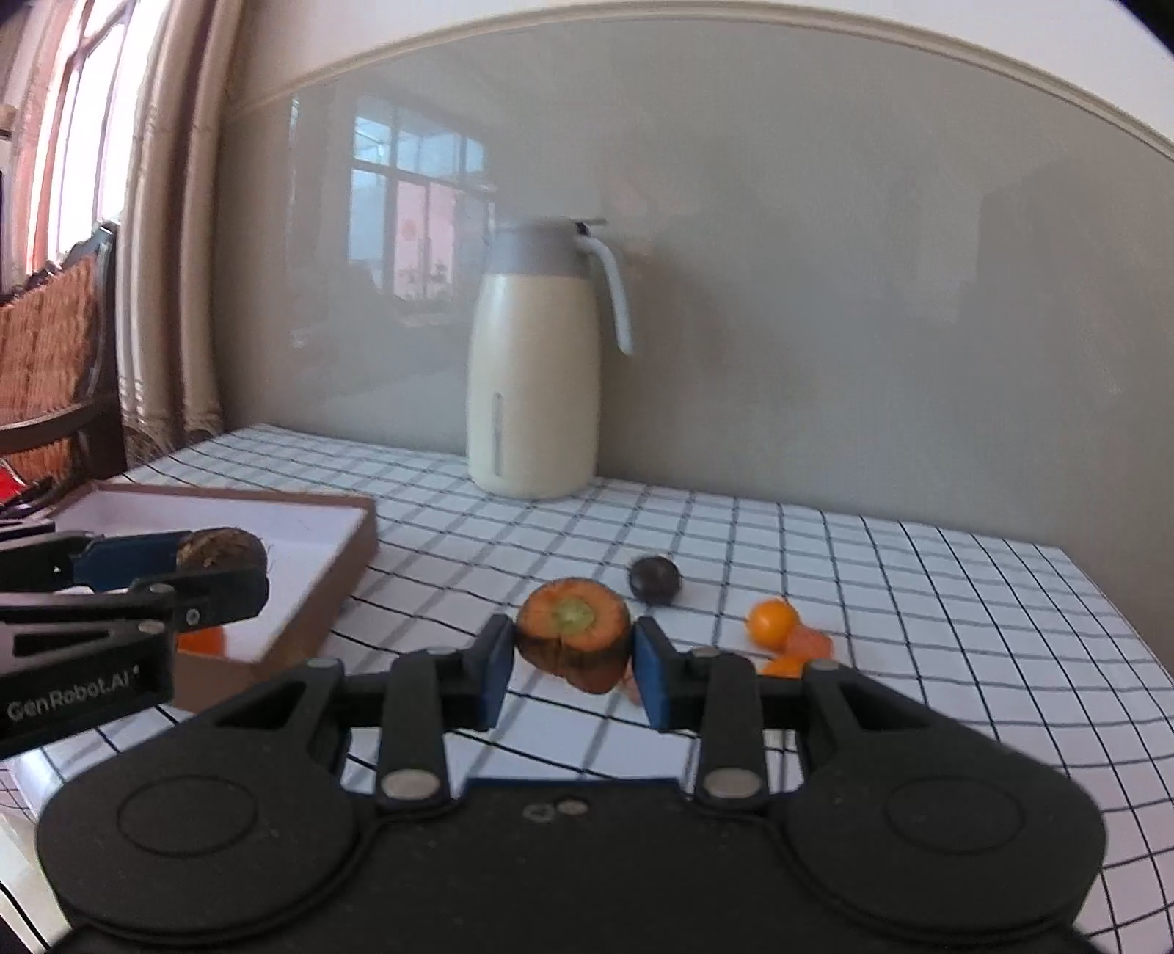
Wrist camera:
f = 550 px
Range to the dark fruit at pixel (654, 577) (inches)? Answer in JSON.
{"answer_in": 14.4}
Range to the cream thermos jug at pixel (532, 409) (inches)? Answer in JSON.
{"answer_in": 19.6}
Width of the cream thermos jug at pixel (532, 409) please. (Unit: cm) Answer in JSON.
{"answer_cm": 12.5}
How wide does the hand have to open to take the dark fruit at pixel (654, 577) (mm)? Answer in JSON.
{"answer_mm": 36}
